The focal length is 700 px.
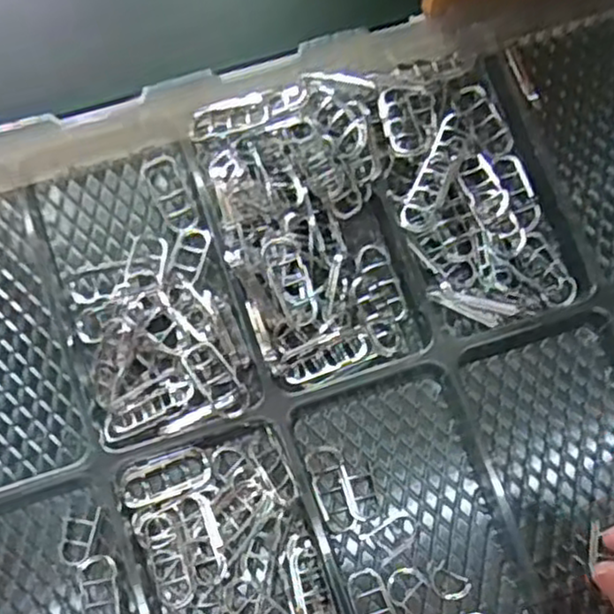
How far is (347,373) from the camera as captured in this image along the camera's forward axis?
423mm

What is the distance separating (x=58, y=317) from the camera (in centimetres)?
44.1

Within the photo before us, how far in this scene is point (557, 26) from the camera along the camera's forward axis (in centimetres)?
53.6

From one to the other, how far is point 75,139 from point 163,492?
0.787 ft

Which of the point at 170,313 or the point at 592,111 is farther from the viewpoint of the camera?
the point at 592,111

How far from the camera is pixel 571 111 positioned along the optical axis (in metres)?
0.50

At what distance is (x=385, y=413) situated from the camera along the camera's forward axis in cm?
42.0

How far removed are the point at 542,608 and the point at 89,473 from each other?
0.888 feet

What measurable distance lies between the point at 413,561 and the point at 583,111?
321mm

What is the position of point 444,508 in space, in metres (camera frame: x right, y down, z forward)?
(0.082, 0.120, 0.395)

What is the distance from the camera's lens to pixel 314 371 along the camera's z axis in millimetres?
419

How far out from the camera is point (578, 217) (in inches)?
18.44

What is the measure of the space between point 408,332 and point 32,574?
26.7cm

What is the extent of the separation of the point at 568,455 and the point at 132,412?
261mm

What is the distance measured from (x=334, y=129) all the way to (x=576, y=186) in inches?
6.35

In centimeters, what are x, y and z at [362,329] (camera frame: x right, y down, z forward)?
(3.4, 1.7, 42.7)

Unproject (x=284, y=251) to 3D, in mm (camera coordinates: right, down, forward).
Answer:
(-12, -28, 439)

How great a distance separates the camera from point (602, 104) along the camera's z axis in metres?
0.50

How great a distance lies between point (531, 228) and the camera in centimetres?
46.4
